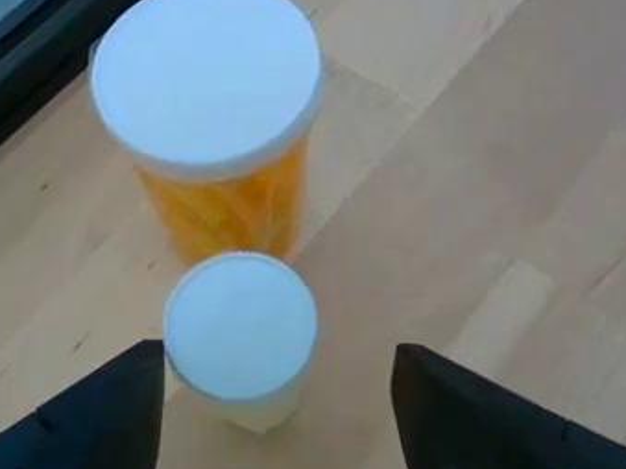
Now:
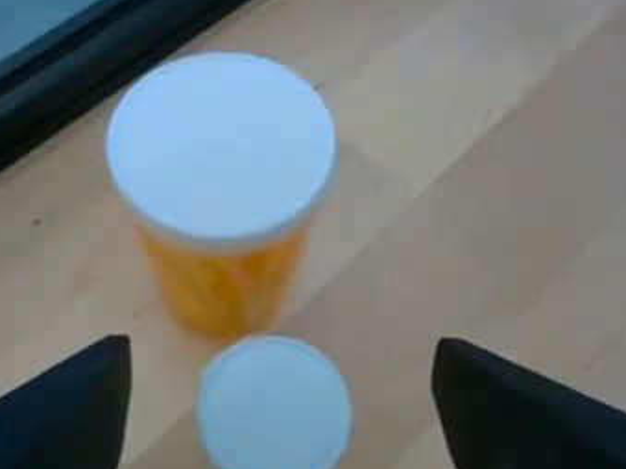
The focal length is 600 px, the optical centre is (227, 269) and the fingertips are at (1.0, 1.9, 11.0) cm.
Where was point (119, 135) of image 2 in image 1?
[101, 73]
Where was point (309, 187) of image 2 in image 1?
[297, 102]
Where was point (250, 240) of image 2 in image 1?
[242, 162]
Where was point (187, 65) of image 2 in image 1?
out of view
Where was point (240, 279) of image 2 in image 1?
[242, 207]
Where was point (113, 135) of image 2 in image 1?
[96, 74]
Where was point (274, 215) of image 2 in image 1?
[264, 133]
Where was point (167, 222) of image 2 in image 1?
[157, 154]
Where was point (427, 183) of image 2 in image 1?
[431, 100]
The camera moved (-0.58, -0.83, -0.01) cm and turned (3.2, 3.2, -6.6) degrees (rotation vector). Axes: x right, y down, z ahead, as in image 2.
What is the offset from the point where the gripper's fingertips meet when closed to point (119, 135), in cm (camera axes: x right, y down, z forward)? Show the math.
In image 1: (101, 73)
Lens distortion: small
Without the rotation = (101, 73) rotated by (-3.2, -3.2, 6.6) degrees = (90, 92)
Parallax in y = 92 - 135 = -43 px
Pixels from centre = 92 - 269 = -177 px
Depth = (focal length * move down - pixels from centre * move ahead) / parallax = (600 * (-0.83) - (-177) * (-0.01)) / (-43) = (-498 - 1.77) / (-43) = -499.77 / (-43) = 11.6 cm
Right of the camera = (x - centre x) * depth / focal length = (119 - 227) * 11.6 / 600 = -2.1 cm
Down from the camera = (y - centre y) * depth / focal length = (135 - 269) * 11.6 / 600 = -2.6 cm
Offset = (right, down, depth) - fingertips = (-2.1, -2.6, 11.6) - (1.0, 1.9, 11.0) = (-3.1, -4.5, 0.6) cm
Between the fingers? no
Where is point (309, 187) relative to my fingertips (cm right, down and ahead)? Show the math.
In image 1: (297, 102)
Lens distortion: small
Without the rotation = (297, 102) rotated by (-3.2, -3.2, 6.6) degrees = (279, 145)
Parallax in y = 145 - 187 = -42 px
Pixels from centre = 145 - 269 = -124 px
Depth = (focal length * move down - pixels from centre * move ahead) / parallax = (600 * (-0.83) - (-124) * (-0.01)) / (-42) = (-498 - 1.24) / (-42) = -499.24 / (-42) = 11.9 cm
Right of the camera = (x - centre x) * depth / focal length = (309 - 227) * 11.9 / 600 = 1.6 cm
Down from the camera = (y - centre y) * depth / focal length = (187 - 269) * 11.9 / 600 = -1.6 cm
Offset = (right, down, depth) - fingertips = (1.6, -1.6, 11.9) - (1.0, 1.9, 11.0) = (0.6, -3.5, 0.9) cm
Between the fingers? no
